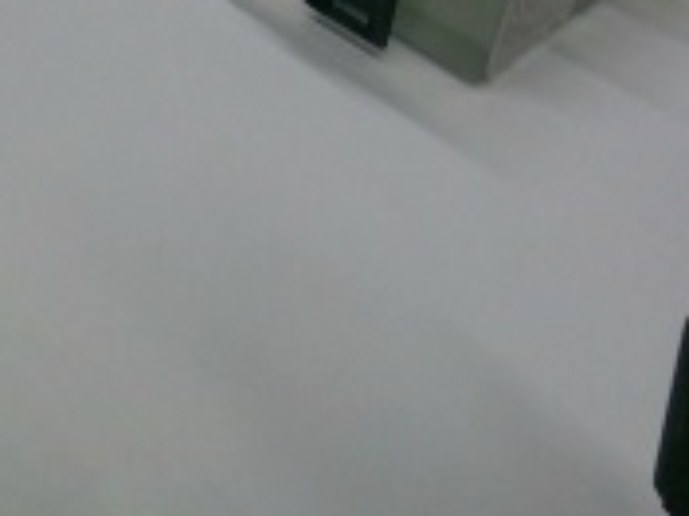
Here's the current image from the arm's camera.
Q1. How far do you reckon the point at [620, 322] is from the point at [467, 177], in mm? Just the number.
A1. 47

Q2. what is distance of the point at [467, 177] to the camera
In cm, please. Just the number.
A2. 20.5

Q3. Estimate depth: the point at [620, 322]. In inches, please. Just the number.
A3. 7.2

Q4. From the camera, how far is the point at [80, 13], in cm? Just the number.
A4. 23.1

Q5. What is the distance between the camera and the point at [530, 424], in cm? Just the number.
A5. 16.7

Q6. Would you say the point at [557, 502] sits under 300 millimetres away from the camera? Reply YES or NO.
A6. YES

